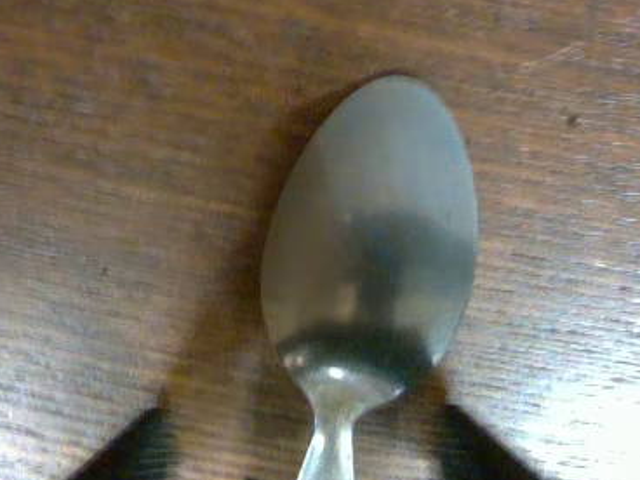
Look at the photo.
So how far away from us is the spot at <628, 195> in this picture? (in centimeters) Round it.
8 centimeters.
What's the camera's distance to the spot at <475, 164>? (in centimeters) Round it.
8 centimeters.
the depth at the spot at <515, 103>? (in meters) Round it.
0.08 meters.
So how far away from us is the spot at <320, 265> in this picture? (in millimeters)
76 millimeters.
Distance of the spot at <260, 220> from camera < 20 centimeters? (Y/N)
Y.
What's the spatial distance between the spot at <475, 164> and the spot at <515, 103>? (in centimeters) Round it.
1 centimeter.
